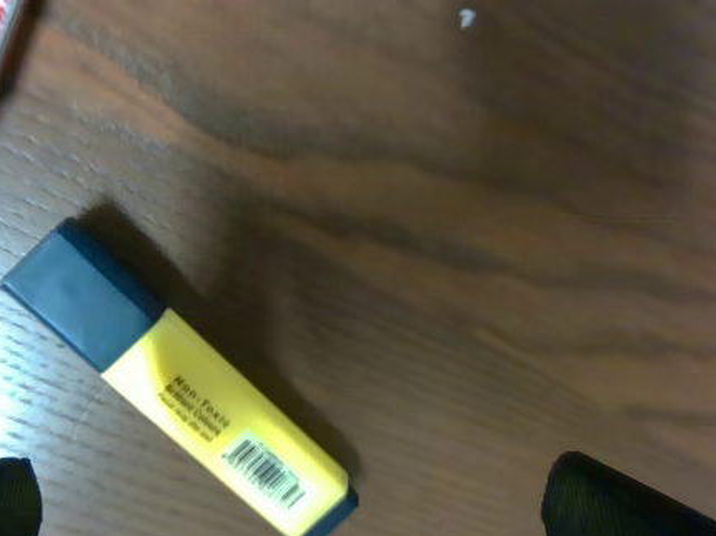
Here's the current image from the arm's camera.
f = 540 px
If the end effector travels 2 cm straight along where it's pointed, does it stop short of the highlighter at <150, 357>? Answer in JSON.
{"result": true}

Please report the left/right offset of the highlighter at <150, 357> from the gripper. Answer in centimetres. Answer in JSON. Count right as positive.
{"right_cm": -3}

